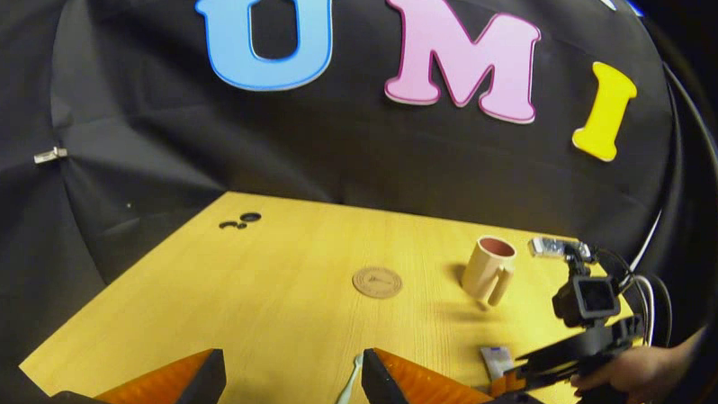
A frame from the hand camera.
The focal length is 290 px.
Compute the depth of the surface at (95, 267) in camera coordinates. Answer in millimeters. 542 millimeters
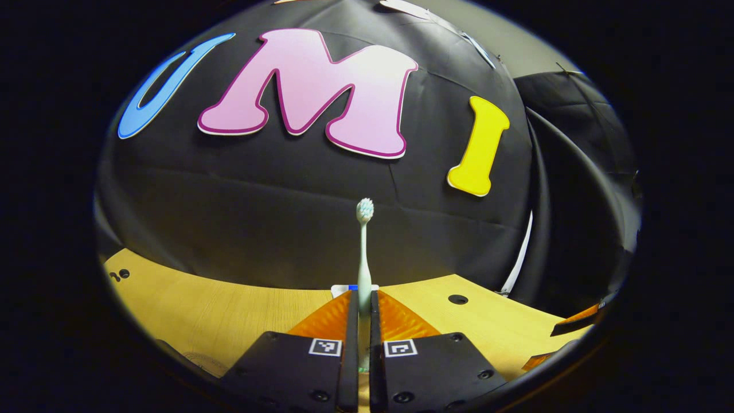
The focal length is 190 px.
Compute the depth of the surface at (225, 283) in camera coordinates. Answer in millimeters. 289 millimeters
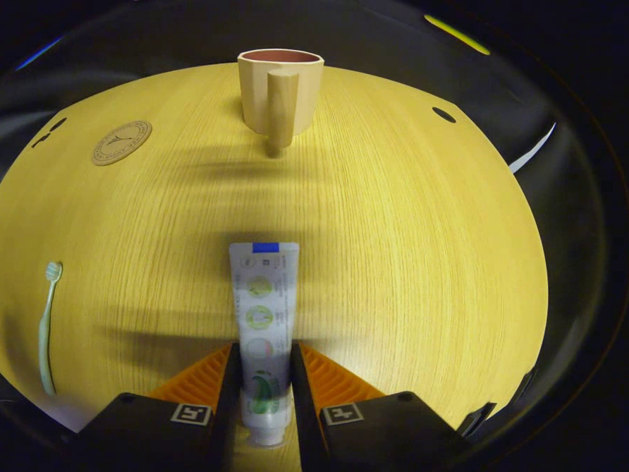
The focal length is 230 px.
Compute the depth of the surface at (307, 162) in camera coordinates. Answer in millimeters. 209 millimeters
